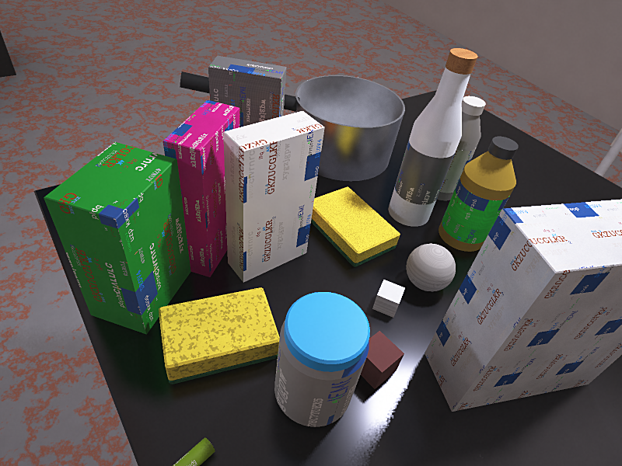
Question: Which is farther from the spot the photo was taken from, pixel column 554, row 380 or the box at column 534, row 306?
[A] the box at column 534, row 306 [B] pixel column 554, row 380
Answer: [B]

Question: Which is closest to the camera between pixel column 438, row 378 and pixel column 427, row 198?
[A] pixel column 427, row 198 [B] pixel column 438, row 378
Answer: [B]

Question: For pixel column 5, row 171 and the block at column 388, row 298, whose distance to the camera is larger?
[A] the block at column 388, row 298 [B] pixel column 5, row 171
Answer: [B]

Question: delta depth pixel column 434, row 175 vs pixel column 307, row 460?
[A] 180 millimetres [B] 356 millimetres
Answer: [A]

